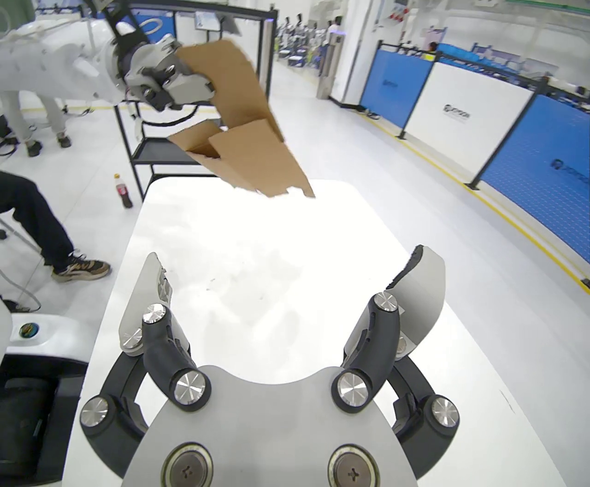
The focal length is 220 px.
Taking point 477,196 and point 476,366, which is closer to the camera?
point 476,366

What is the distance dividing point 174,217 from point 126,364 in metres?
0.448

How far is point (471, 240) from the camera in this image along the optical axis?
172.7 cm

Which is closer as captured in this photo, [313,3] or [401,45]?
[401,45]

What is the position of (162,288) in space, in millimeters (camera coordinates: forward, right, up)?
(104, -54, -22)

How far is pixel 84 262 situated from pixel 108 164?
3.768 ft

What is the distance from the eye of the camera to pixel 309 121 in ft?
10.826

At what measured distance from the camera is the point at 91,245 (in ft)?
4.039

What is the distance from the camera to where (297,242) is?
1.564 feet

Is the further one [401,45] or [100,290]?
[401,45]

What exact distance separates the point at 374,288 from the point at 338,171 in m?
2.085

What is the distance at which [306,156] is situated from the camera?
2.448 meters

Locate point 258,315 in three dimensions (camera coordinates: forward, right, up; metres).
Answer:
(0.354, -0.033, -0.120)

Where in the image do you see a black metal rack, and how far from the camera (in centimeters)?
(152,152), 120.2 centimeters

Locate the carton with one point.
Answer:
(244, 137)

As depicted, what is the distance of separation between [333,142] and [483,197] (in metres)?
1.842

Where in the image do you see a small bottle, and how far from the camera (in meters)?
(123, 191), 1.433 meters

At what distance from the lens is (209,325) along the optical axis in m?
0.335

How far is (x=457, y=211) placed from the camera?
1.999m

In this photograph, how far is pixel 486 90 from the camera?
2.171m
